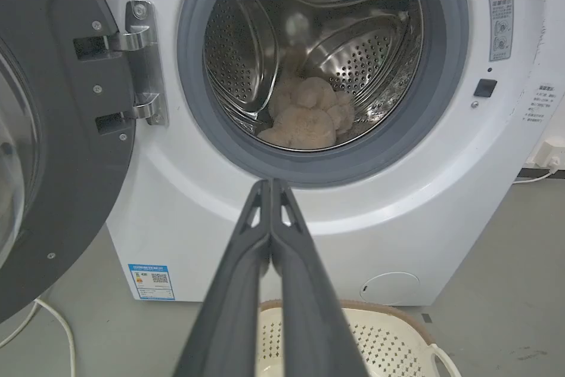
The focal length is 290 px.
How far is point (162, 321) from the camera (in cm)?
56.3
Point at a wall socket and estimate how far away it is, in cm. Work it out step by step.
Position in the image: (554, 148)
Endpoints: (545, 167), (562, 138)
Size in pixels = √((562 - 545)² + (167 - 138)²) = 34 px
True size ≈ 11.8 cm
Distance from the camera = focal length × true size / size in pixels = 290 × 11.8 / 34 = 100.6 cm
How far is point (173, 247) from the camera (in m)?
0.482
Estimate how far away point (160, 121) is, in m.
0.375
